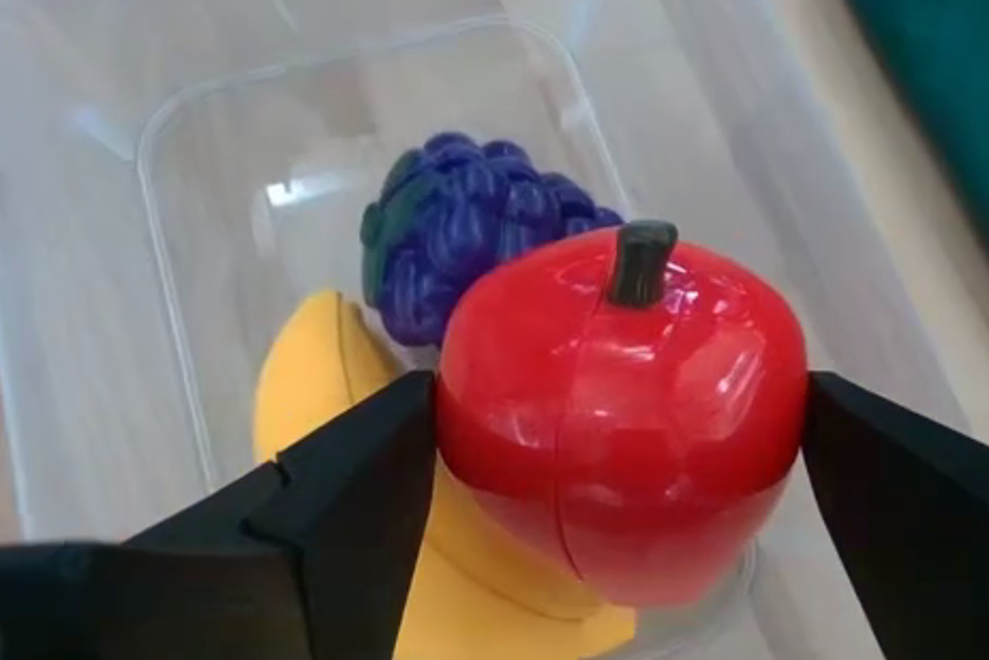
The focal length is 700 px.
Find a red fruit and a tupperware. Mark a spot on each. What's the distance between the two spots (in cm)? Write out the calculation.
Red fruit: pixel (626, 376), depth ≈ 9.1 cm
Tupperware: pixel (198, 56), depth ≈ 18.7 cm
Offset in the image plane ≈ 13.1 cm
Depth offset = 18.7 - 9.1 = 9.6 cm
Straight-line distance = √(offset in the image plane² + depth offset²) = √(13.1² + 9.6²) = 16.2 cm
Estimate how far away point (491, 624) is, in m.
0.129
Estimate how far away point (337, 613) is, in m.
0.068
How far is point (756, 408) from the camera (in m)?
0.092
